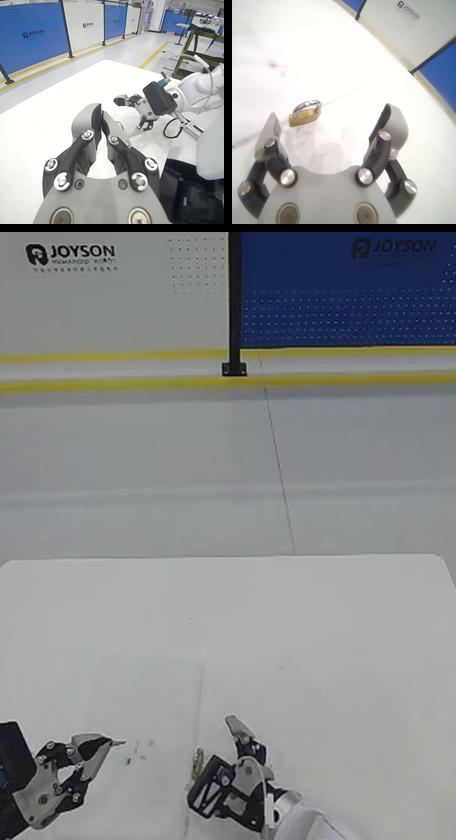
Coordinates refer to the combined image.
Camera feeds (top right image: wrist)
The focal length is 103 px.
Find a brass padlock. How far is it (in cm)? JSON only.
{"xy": [304, 115], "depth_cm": 14.4}
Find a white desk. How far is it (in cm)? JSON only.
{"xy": [248, 42], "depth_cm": 19.9}
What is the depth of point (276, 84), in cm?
18.0
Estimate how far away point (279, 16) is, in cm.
26.9
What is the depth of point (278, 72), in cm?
19.1
